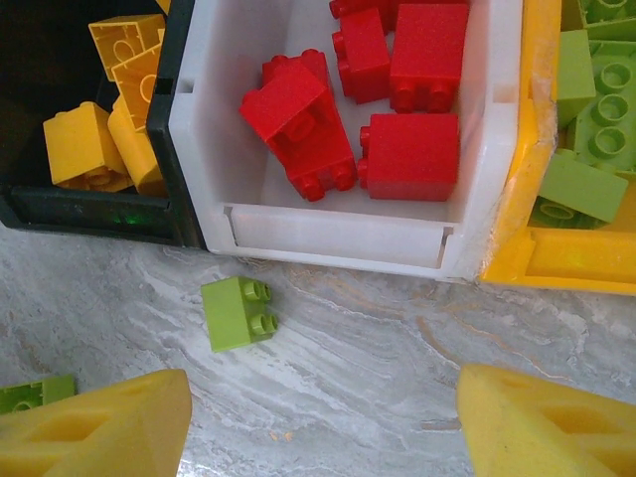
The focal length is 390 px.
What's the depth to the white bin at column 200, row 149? 0.147 meters
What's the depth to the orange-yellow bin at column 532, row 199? 0.126 meters
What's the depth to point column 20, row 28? 0.194 meters
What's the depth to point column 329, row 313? 0.199 meters
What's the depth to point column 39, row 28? 0.202 meters
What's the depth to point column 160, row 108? 0.145 meters
